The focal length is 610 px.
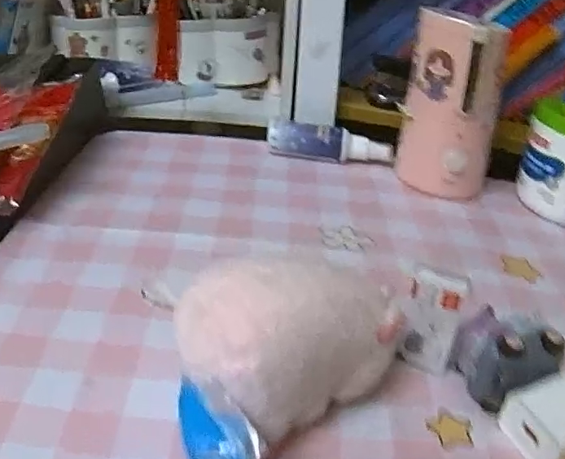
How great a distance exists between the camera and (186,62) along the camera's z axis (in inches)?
30.02

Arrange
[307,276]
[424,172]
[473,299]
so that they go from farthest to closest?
[424,172]
[473,299]
[307,276]

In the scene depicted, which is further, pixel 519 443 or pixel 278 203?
pixel 278 203

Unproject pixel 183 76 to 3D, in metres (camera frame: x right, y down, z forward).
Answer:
(-0.120, -0.201, 0.767)

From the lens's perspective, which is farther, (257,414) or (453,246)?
(453,246)

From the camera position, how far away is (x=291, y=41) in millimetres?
617

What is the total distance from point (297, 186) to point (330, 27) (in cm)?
16.9

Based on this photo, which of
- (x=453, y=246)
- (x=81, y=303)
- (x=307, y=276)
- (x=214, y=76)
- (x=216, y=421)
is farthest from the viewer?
(x=214, y=76)

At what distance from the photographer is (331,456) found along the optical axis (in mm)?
273

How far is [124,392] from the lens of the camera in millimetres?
293

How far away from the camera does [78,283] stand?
37.2 cm

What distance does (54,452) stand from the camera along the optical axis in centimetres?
25.2

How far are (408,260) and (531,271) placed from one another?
10.8 centimetres

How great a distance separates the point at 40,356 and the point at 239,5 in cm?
57.6

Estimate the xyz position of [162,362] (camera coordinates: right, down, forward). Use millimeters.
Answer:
(-64, 71, 316)

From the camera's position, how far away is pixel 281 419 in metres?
0.255

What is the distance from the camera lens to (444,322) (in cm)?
32.2

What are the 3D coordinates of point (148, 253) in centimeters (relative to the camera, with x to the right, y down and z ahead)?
(-9.2, 1.6, 41.3)

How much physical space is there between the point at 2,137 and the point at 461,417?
36.6 cm

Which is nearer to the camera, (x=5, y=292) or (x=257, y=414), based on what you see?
(x=257, y=414)

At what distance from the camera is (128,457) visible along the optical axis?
25.7 centimetres

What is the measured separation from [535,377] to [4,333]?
300 millimetres

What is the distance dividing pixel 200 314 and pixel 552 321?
27.1cm
